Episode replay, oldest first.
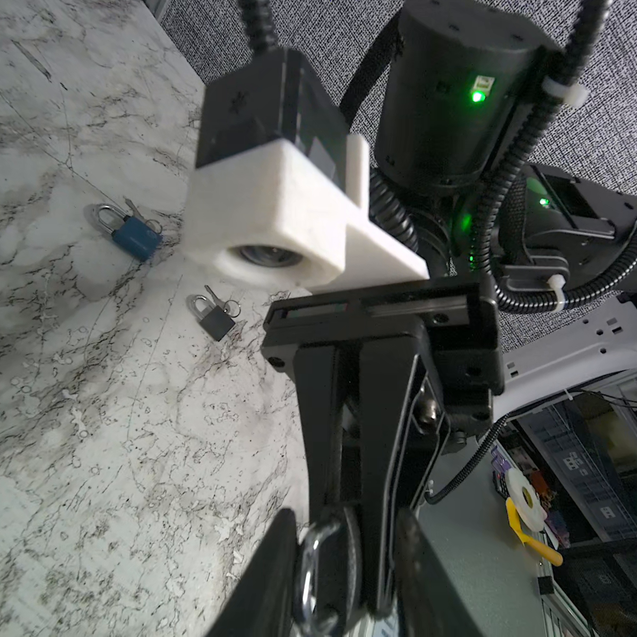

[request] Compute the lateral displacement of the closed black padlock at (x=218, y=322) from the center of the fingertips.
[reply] 13.4 cm left
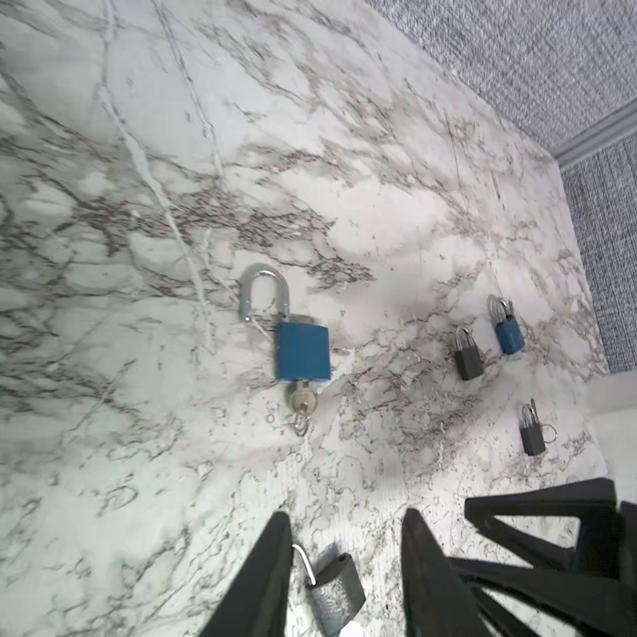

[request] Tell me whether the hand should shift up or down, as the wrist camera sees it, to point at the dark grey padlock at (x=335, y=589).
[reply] down
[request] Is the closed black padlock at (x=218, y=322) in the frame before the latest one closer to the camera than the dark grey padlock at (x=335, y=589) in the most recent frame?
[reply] no
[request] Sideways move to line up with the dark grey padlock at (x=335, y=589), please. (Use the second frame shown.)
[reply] 0.4 cm left
